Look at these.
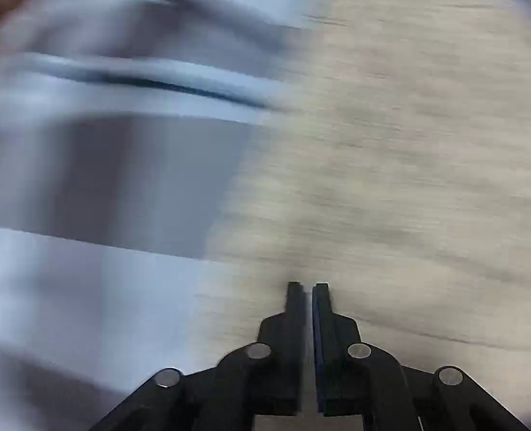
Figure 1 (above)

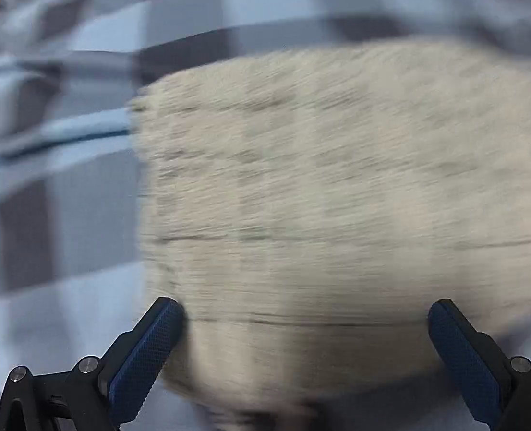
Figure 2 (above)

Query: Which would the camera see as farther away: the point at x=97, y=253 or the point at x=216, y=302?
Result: The point at x=97, y=253.
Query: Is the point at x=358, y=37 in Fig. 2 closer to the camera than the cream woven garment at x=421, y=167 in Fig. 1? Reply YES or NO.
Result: NO.
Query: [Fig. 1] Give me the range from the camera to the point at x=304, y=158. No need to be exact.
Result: 0.12 m.
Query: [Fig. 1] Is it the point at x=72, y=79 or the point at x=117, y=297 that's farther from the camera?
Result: The point at x=72, y=79.
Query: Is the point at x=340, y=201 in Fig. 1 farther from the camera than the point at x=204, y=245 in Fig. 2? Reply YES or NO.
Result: NO.
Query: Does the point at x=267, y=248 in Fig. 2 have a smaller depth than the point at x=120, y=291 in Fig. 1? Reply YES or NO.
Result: NO.
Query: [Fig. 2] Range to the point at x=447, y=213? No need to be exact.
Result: 0.13 m.
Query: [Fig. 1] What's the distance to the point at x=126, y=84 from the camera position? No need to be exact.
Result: 0.12 m.
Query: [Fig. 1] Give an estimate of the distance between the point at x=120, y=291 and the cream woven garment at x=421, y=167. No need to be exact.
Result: 0.14 m.
